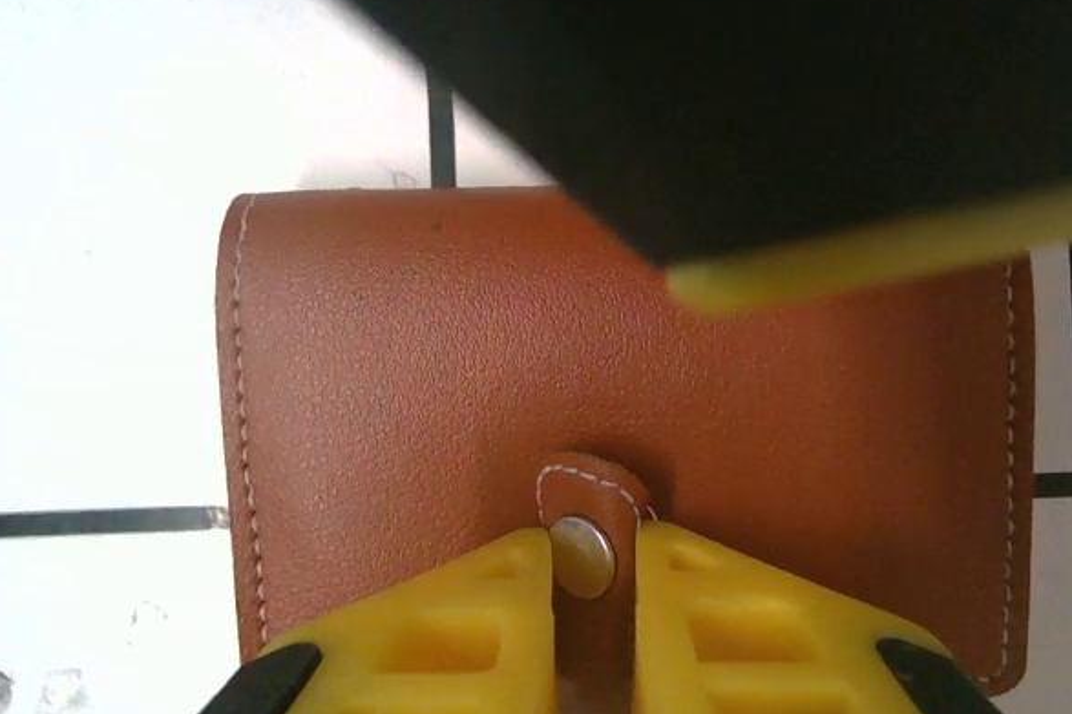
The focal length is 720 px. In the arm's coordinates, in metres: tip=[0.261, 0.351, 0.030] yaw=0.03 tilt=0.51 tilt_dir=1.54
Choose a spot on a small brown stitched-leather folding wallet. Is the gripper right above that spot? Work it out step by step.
Small brown stitched-leather folding wallet: pixel (424, 344)
Spot straight below the gripper: (592, 568)
Error right in the picture ≈ -0.021 m
Error up in the picture ≈ 0.029 m
Picture right, in the arm's axes = (cos(yaw), sin(yaw)) = (cos(0.03), sin(0.03)) = (1.000, 0.030)
Picture up, in the arm's axes = (-sin(yaw), cos(yaw)) = (-0.030, 1.000)
Move = error right × picture right + error up × picture up = -0.021 × (1.000, 0.030) + 0.029 × (-0.030, 1.000) = (-0.022, 0.028) m
New position = tip + move = (0.261, 0.351) + (-0.022, 0.028) = (0.239, 0.379) m
Distance to move = √((-0.022)² + 0.028²) = 0.036 m
Lined up (within 0.02 m)? 0.036 ≥ 0.02, so no
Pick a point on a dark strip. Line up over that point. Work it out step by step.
Dark strip: pixel (128, 521)
Spot straight below the gripper: (592, 568)
Error right in the picture ≈ -0.073 m
Error up in the picture ≈ 0.001 m
Picture right, in the arm's axes = (cos(yaw), sin(yaw)) = (cos(0.03), sin(0.03)) = (1.000, 0.030)
Picture up, in the arm's axes = (-sin(yaw), cos(yaw)) = (-0.030, 1.000)
Move = error right × picture right + error up × picture up = -0.073 × (1.000, 0.030) + 0.001 × (-0.030, 1.000) = (-0.073, -0.001) m
New position = tip + move = (0.261, 0.351) + (-0.073, -0.001) = (0.188, 0.350) m
Distance to move = √((-0.073)² + (-0.001)²) = 0.073 m
Lined up before moving (within 0.02 m)? 0.073 ≥ 0.02, so no
